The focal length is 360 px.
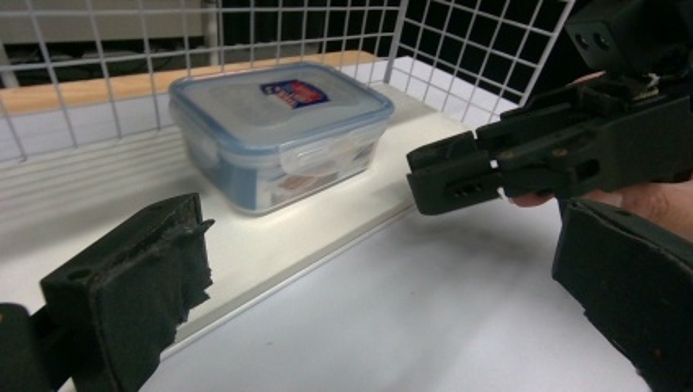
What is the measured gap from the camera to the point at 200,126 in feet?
0.60

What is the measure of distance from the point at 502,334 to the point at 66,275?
0.20 metres

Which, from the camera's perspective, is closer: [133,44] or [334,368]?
[334,368]

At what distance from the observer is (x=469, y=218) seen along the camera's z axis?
263mm

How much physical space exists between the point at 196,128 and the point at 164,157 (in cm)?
6.5

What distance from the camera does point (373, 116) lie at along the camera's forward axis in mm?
220

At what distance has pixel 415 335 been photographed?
17.8cm

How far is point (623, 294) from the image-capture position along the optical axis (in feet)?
0.24

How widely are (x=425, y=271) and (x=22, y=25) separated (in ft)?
5.62

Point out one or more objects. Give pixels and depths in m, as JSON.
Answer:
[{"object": "container", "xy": [278, 129], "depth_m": 0.186}]

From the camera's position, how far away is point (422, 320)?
0.610 feet

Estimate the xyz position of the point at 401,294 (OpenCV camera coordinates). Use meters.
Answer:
(0.031, 0.055, 0.197)

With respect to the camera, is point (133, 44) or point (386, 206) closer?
point (386, 206)

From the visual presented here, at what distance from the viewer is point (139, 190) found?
0.670ft

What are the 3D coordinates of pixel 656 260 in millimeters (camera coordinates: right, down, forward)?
(58, 12, 65)

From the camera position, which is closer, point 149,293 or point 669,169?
point 149,293

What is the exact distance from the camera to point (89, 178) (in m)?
0.20

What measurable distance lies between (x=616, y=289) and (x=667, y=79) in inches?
4.85
